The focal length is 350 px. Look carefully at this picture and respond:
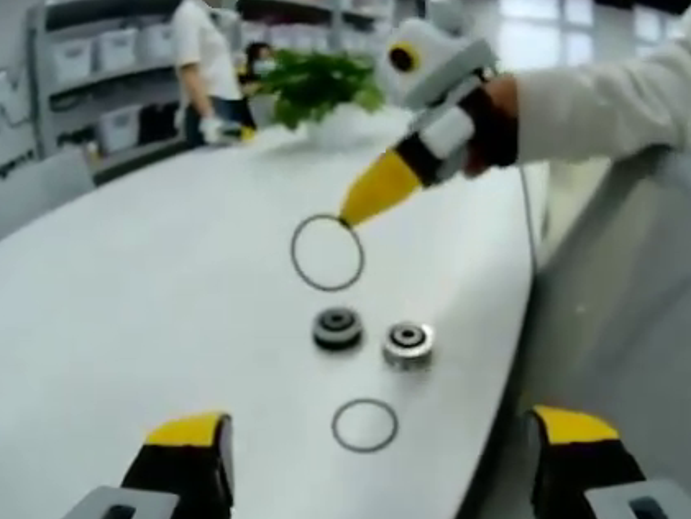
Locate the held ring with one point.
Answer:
(294,255)

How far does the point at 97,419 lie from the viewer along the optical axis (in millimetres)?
217

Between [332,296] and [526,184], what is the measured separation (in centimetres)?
48.8

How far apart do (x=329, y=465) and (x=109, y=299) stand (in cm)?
35.0

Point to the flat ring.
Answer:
[335, 427]

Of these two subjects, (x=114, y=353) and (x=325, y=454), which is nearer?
(x=325, y=454)

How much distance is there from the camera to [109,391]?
0.245 m

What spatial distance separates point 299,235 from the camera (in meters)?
0.481

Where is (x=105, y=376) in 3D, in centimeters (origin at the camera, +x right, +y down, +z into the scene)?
(-22.8, 11.0, 26.0)

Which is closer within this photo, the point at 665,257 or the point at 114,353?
the point at 665,257

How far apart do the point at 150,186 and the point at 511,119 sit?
896 mm

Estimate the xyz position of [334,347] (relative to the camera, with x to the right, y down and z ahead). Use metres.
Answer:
(-0.010, 0.072, 0.280)

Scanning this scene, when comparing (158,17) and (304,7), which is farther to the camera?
(304,7)

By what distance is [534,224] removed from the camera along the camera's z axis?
46.3 centimetres

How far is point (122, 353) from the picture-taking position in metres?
0.288

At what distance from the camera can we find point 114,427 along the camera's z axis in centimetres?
21.2

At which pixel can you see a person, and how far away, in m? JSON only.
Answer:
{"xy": [204, 48], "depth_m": 1.180}

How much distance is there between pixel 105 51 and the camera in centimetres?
143.5

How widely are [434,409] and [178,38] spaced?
1.506m

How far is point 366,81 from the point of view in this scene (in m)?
0.857
